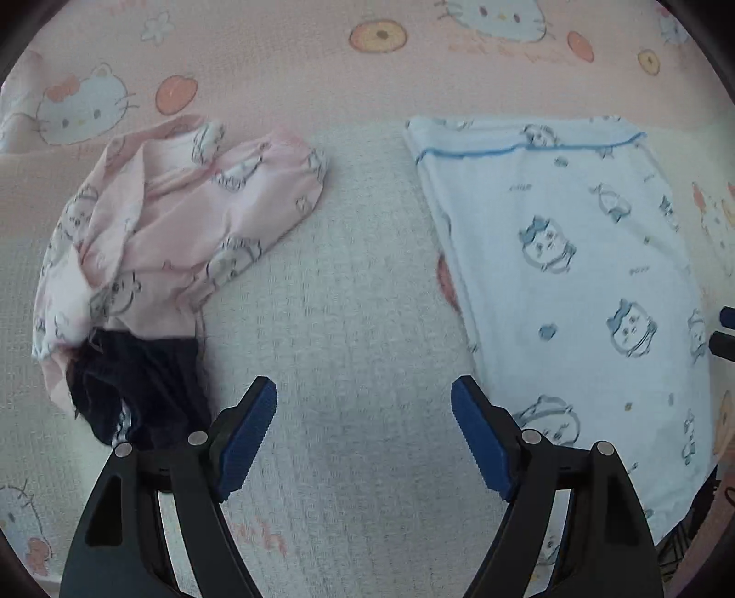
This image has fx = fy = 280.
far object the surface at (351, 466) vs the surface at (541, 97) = The surface at (541, 97)
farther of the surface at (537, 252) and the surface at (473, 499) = The surface at (537, 252)
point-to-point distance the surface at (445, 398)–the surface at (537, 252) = 0.105 metres
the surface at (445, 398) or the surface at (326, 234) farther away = The surface at (326, 234)
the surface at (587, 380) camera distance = 0.123 metres
